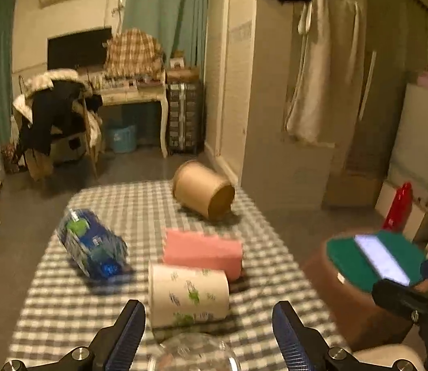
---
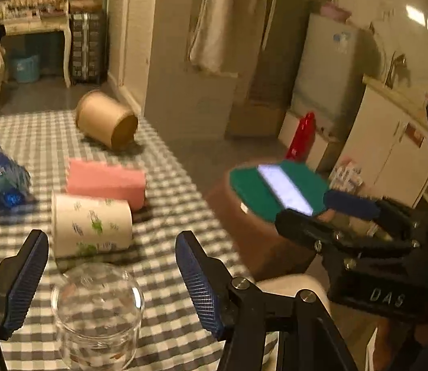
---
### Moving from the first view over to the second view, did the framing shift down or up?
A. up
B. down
B. down

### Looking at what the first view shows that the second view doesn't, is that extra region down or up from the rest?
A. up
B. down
A. up

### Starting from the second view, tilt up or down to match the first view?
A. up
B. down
A. up

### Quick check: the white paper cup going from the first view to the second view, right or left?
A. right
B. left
B. left

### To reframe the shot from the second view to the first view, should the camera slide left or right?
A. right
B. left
B. left

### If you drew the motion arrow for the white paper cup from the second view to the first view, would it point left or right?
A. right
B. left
A. right

